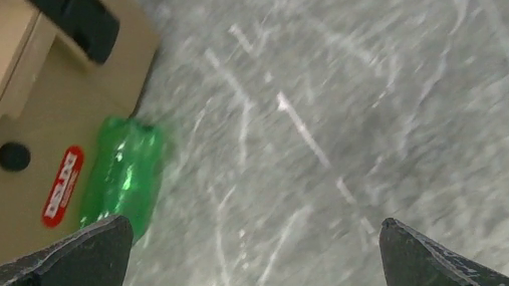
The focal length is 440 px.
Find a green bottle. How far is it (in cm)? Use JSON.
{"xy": [123, 185], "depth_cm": 40.5}
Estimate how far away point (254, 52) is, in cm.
47.2
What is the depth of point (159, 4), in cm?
54.4
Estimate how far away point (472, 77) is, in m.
0.388
